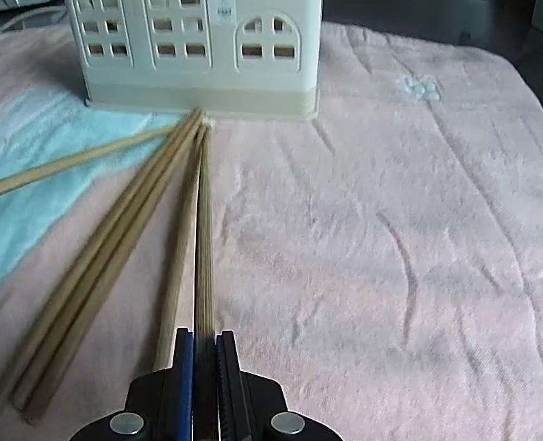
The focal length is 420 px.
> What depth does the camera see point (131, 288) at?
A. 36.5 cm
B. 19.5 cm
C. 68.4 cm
B.
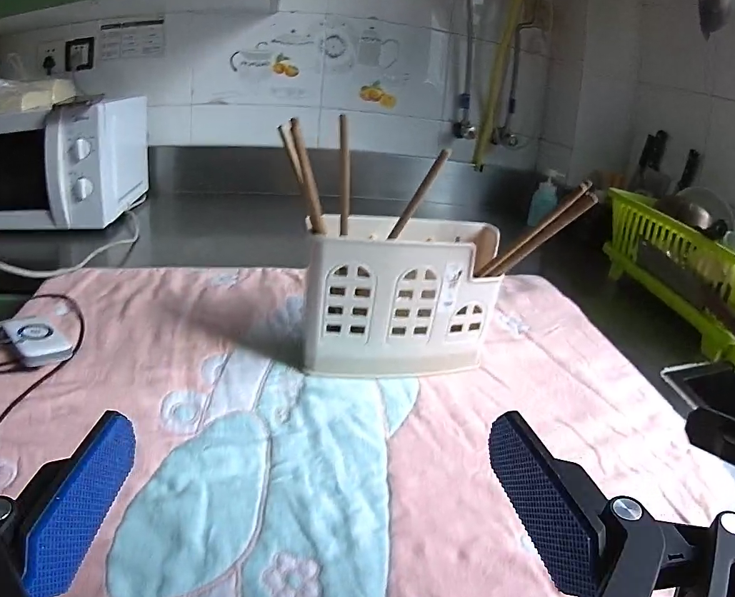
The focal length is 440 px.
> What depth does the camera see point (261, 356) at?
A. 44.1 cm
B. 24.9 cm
A.
